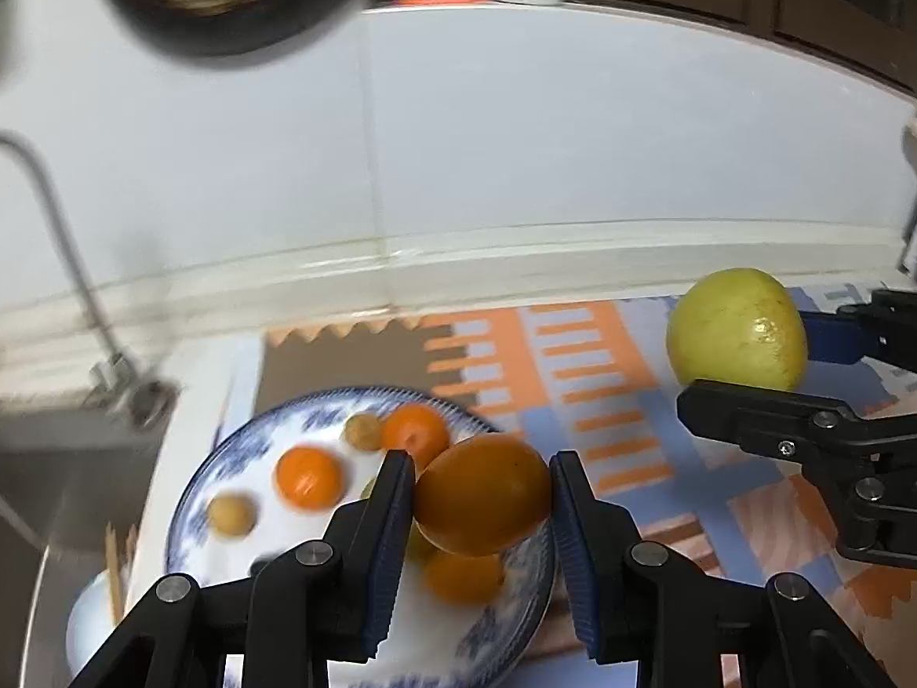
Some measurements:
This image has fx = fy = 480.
When the wrist drifts right in the image from above the yellow-green fruit near (736, 327), is it going toward or away from the orange fruit near (484, 493)? Answer: Away from.
To stop the orange fruit near (484, 493) from being pushed sideways into the yellow-green fruit near (736, 327), which side of the orange fruit near (484, 493) should a stopper go on, left or right, as the camera sees it? Answer: Right.
